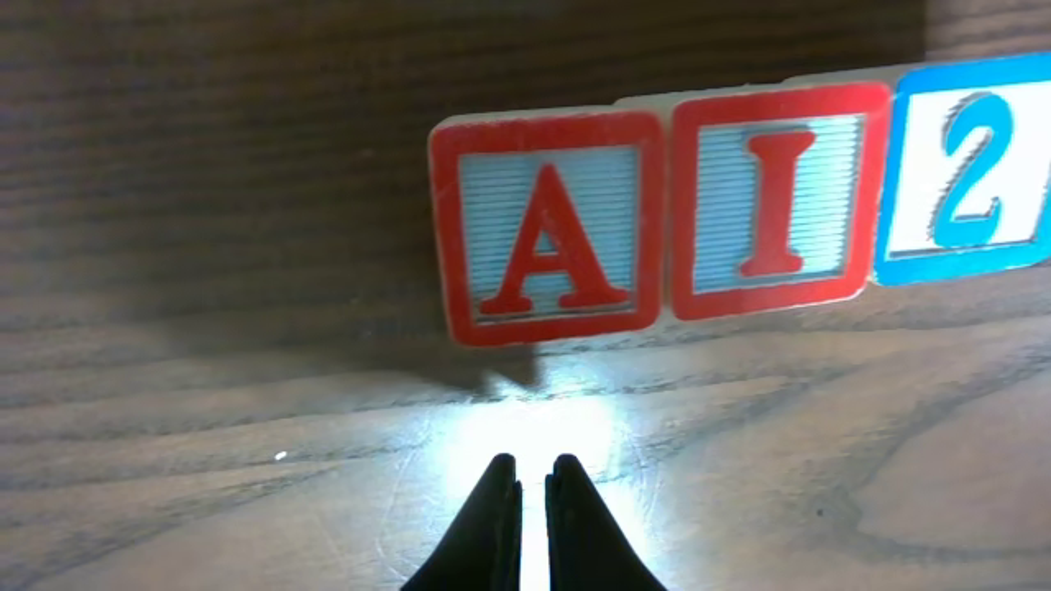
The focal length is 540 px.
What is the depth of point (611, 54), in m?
0.091
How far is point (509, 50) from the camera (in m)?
0.089
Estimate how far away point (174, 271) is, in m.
0.095
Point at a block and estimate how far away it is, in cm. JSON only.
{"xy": [546, 174], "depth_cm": 6.7}
